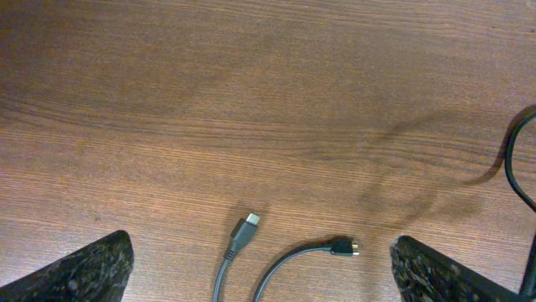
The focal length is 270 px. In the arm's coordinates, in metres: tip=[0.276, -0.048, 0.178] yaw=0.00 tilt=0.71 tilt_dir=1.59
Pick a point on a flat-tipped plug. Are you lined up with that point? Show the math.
Flat-tipped plug: pixel (244, 228)
Spot straight below the gripper: (269, 230)
Error right in the picture: about -0.023 m
Error up in the picture: about 0.002 m
Picture right, in the arm's axes = (cos(yaw), sin(yaw)) = (cos(0.00), sin(0.00)) = (1.000, 0.000)
Picture up, in the arm's axes = (-sin(yaw), cos(yaw)) = (0.000, 1.000)
Move = error right * picture right + error up * picture up = -0.023 * (1.000, 0.000) + 0.002 * (0.000, 1.000) = (-0.023, 0.002) m
New position = tip + move = (0.276, -0.048) + (-0.023, 0.002) = (0.253, -0.046) m
Length of the move = sqrt((-0.023)^2 + 0.002^2) = 0.023 m
Lined up (within 0.02 m)? 0.023 >= 0.02, so no
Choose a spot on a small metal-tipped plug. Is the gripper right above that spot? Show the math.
Small metal-tipped plug: pixel (343, 247)
Spot straight below the gripper: (269, 230)
Error right in the picture: about 0.074 m
Error up in the picture: about -0.015 m
Picture right, in the arm's axes = (cos(yaw), sin(yaw)) = (cos(0.00), sin(0.00)) = (1.000, 0.000)
Picture up, in the arm's axes = (-sin(yaw), cos(yaw)) = (0.000, 1.000)
Move = error right * picture right + error up * picture up = 0.074 * (1.000, 0.000) + (-0.015) * (0.000, 1.000) = (0.074, -0.015) m
New position = tip + move = (0.276, -0.048) + (0.074, -0.015) = (0.350, -0.063) m
Length of the move = sqrt(0.074^2 + (-0.015)^2) = 0.076 m
Lined up (within 0.02 m)? 0.076 >= 0.02, so no
